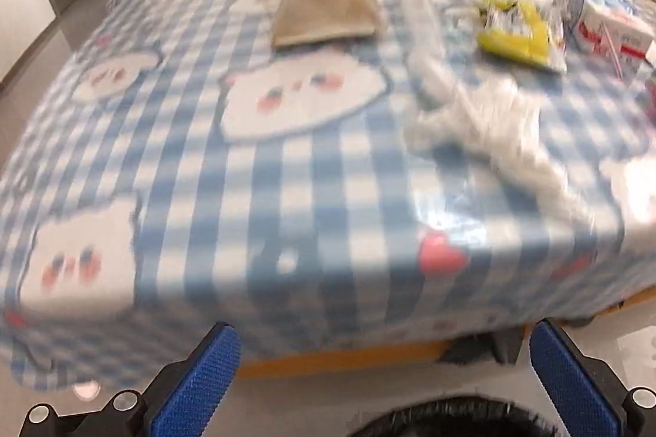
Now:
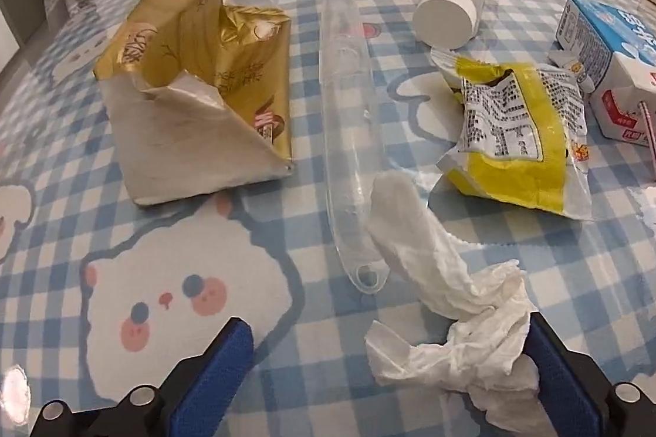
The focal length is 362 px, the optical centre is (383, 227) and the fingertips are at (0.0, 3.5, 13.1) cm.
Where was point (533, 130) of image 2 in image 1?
[528, 27]
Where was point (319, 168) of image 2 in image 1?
[400, 36]
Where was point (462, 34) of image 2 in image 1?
out of view
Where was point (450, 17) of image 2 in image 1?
out of view
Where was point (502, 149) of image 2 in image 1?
[509, 31]
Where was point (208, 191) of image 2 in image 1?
[330, 38]
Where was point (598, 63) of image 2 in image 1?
[577, 8]
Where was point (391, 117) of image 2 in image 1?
[442, 22]
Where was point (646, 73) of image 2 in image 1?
[606, 9]
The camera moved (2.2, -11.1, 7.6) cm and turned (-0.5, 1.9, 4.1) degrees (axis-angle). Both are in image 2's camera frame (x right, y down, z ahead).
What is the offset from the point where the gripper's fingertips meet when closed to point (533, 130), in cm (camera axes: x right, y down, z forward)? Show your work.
In image 1: (528, 27)
Lens distortion: too large to triangulate
Depth ≈ 14.1 cm
Right of the camera ≈ 6.4 cm
Down from the camera ≈ -4.2 cm
From the fingertips = (right, down, depth) - fingertips = (6.4, -4.2, 14.1) - (0.0, 3.5, 13.1) = (6.4, -7.7, 1.0) cm
Between the fingers? no
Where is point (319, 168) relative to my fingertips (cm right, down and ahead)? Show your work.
In image 1: (400, 36)
Lens distortion: too large to triangulate
Depth ≈ 15.5 cm
Right of the camera = (x - centre x) * depth / focal length = (319 - 383) * 15.5 / 362 = -2.7 cm
Down from the camera = (y - centre y) * depth / focal length = (168 - 227) * 15.5 / 362 = -2.5 cm
From the fingertips = (right, down, depth) - fingertips = (-2.7, -2.5, 15.5) - (0.0, 3.5, 13.1) = (-2.7, -6.0, 2.4) cm
Between the fingers? no
